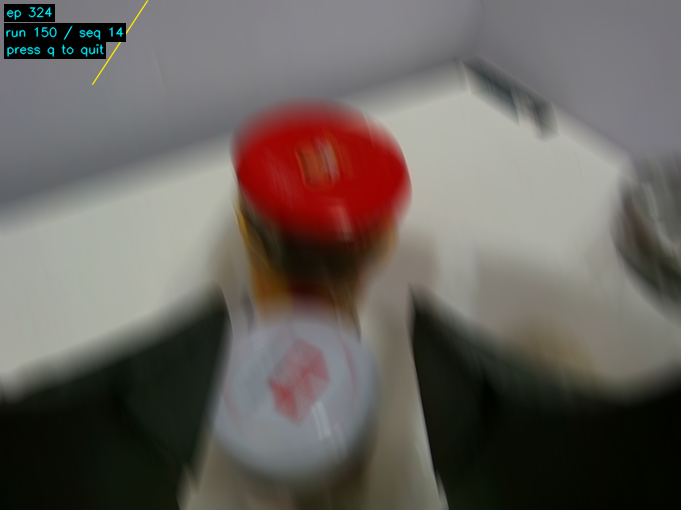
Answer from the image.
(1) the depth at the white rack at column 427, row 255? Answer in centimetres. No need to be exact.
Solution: 22 cm.
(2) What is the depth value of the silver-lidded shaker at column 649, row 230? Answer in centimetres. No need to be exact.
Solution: 13 cm.
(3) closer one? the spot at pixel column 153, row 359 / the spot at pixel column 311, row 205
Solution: The spot at pixel column 153, row 359.
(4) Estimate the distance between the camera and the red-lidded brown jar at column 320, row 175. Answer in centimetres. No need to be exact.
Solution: 14 cm.
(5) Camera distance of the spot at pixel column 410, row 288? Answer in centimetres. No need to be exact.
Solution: 23 cm.
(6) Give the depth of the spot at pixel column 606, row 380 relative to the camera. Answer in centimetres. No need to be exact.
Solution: 23 cm.
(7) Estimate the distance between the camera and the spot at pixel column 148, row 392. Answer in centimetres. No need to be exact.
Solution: 9 cm.
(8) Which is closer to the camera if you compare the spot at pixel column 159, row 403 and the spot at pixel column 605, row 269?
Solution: The spot at pixel column 159, row 403.
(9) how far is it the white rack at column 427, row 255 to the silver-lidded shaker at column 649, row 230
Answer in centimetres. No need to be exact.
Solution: 10 cm.
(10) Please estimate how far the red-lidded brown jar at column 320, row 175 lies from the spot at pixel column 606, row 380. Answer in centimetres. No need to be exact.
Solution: 20 cm.
